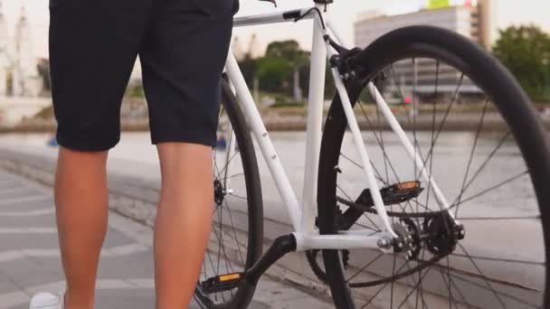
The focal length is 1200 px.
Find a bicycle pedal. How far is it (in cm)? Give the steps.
Pixel: (393, 193)
Edge pixels: (355, 201), (422, 188)
Size in the image = √((422 - 355)² + (201 - 188)²) = 68 px
Real size ≈ 12.0 cm
Distance from the camera = focal length · real size / size in the image = 1200 · 12.0 / 68 = 211.8 cm
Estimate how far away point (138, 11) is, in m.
1.928
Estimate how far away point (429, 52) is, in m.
1.925
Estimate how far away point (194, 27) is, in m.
1.957
